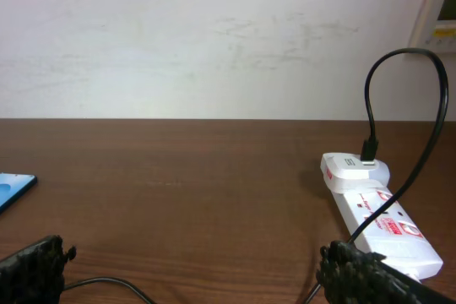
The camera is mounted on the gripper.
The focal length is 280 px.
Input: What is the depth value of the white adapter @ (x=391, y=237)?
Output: 28.2 centimetres
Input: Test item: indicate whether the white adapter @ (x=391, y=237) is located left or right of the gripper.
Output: Right
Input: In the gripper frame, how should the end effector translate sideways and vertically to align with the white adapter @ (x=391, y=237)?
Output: Right by 20.1 centimetres; down by 12.8 centimetres
